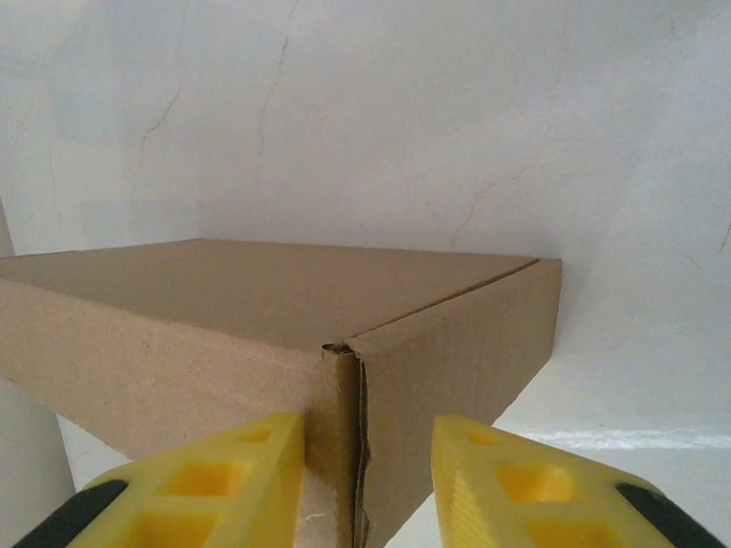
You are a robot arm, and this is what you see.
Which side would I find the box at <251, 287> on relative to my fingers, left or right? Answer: Left
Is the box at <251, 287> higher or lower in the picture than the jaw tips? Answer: Higher
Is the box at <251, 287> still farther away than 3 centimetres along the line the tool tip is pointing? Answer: Yep
